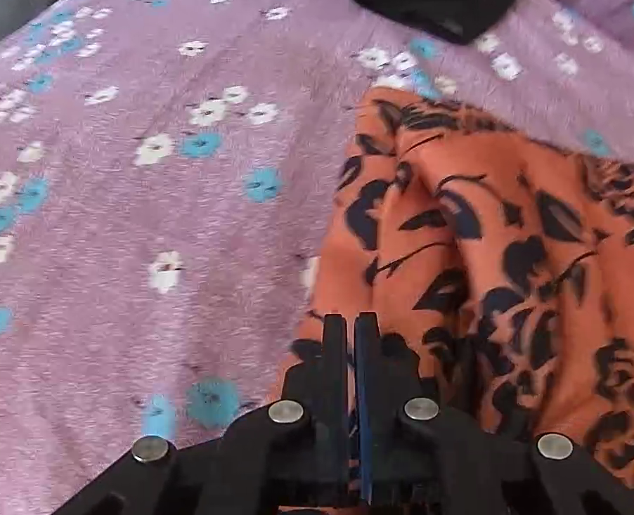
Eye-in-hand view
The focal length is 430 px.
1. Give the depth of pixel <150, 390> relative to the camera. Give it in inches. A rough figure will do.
Around 6in.
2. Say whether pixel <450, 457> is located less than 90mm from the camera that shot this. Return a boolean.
True
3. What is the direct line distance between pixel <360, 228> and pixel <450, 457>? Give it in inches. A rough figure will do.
Around 4in.
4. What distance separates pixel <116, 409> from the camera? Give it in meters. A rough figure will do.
Around 0.16m.
